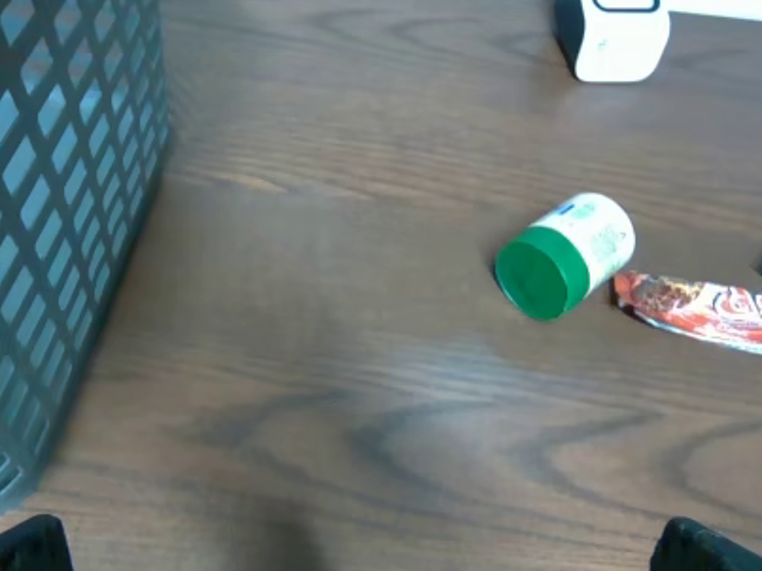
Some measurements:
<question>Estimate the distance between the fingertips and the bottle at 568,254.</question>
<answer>Distance is 14.4 inches.</answer>
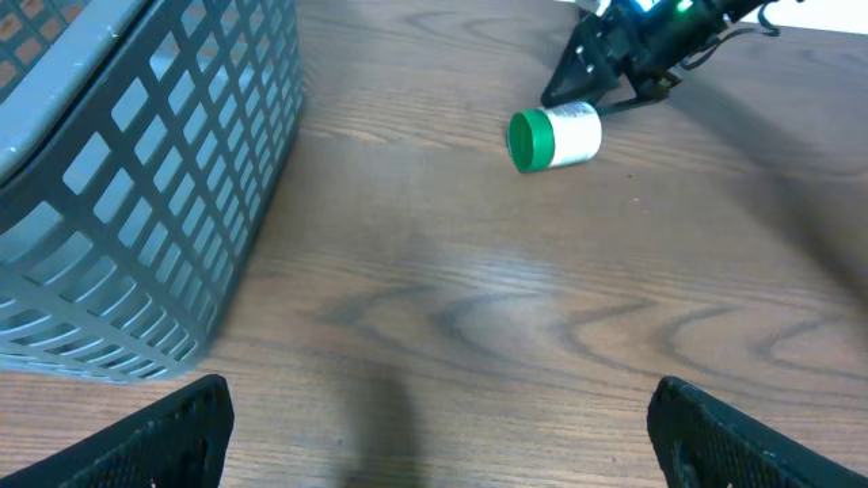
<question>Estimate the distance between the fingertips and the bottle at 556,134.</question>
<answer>Distance is 16.0 inches.</answer>
